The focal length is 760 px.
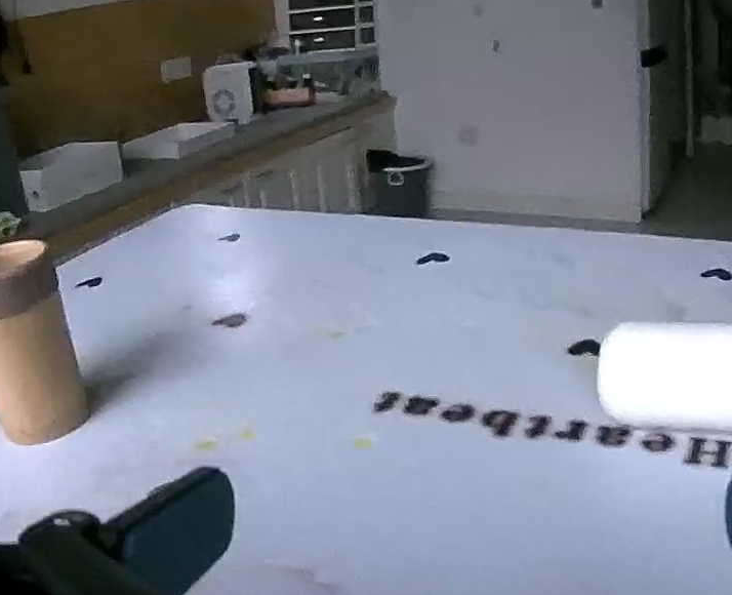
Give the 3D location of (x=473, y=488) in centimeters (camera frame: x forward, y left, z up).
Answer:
(37.5, -5.3, -9.7)

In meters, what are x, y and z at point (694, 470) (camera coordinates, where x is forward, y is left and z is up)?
(0.356, -0.165, -0.089)

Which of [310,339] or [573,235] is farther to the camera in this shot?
[573,235]

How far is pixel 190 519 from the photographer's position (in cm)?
11.3

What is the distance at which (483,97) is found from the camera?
9.708 ft

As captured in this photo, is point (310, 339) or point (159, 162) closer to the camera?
point (310, 339)

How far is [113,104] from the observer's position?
8.434 feet

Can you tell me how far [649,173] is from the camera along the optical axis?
279.9 cm

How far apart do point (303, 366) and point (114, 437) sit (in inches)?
5.44

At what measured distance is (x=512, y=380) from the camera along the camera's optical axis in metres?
0.47

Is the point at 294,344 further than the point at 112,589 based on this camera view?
Yes

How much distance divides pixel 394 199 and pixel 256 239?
2.30 meters

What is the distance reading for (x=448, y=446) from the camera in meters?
0.41

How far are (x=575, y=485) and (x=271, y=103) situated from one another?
8.886ft

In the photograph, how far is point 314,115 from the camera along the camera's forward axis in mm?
2747

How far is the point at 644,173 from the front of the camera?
2.79m

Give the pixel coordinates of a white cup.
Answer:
[693, 379]

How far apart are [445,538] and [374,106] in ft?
9.34
